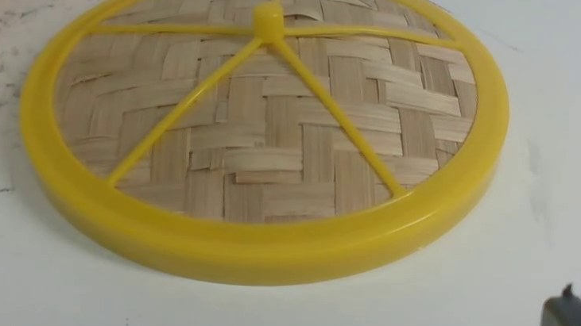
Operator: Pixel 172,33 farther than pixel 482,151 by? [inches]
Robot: 1.8 in
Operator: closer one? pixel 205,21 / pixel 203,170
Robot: pixel 203,170
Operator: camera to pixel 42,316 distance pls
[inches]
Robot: 10.5 in
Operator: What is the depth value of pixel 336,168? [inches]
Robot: 11.3 in
